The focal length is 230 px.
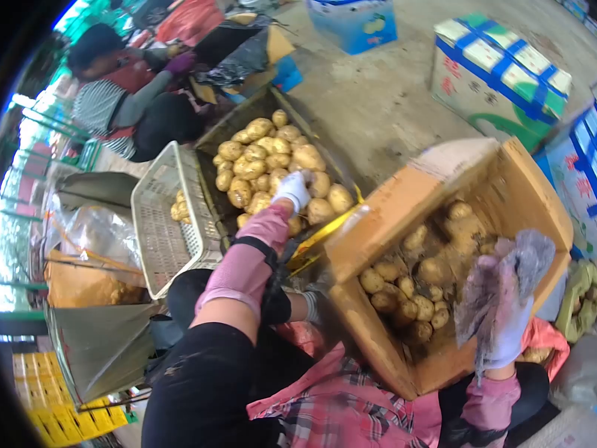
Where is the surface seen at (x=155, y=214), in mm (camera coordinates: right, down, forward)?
(-695, -59, 949)

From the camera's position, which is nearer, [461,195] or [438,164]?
[438,164]

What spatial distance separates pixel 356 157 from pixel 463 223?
0.43 m

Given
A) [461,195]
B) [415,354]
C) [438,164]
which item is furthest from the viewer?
[461,195]

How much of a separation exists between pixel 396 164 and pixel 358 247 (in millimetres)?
484

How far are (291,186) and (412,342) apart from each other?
521 millimetres

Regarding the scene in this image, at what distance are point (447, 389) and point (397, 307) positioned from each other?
0.918 ft

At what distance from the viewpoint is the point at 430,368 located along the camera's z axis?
34.9 cm

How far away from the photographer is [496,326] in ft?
0.53

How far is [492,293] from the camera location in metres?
0.21

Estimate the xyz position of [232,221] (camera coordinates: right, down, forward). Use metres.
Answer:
(-0.228, -0.011, 0.764)

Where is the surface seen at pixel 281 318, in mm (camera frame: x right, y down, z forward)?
(-47, 230, 531)

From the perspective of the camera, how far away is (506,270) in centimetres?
17.2

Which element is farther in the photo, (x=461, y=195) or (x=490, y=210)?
(x=461, y=195)

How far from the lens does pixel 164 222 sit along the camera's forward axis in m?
0.99

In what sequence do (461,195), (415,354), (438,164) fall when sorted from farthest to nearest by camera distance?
(461,195), (415,354), (438,164)

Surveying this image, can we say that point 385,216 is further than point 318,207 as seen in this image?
No

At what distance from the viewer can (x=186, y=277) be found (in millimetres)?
388

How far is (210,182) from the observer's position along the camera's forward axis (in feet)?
2.53

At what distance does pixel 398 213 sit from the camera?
0.37m

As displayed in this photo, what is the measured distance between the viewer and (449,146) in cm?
38.7

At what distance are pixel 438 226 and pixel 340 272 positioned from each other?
0.45 m

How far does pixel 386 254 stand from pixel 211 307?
0.58 meters
